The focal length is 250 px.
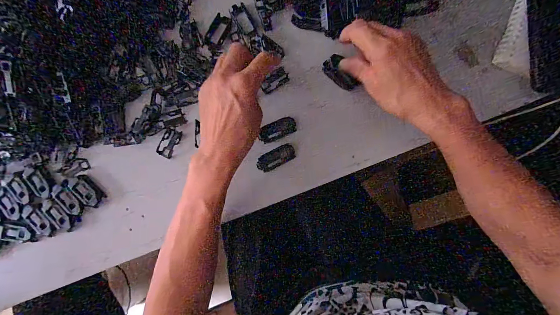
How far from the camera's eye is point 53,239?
1.104 ft

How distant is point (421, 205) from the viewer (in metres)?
0.40

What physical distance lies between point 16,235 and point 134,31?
313 mm

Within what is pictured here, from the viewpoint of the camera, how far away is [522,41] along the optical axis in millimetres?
310

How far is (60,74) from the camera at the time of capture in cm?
31.2

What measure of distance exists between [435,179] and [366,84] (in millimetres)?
210

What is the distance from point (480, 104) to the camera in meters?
0.33

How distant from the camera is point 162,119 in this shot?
33.9cm

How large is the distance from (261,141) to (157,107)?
150mm

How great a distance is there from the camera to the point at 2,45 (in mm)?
301

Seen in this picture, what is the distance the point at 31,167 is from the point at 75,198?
7.8 cm

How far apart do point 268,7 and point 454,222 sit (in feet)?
1.32

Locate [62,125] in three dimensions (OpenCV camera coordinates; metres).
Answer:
(-0.286, -0.043, 0.332)

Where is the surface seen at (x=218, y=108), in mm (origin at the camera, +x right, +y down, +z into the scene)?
(-61, -49, 251)

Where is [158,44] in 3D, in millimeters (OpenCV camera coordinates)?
(-168, -156, 349)

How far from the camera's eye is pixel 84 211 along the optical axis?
336mm

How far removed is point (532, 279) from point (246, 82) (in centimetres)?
36.3
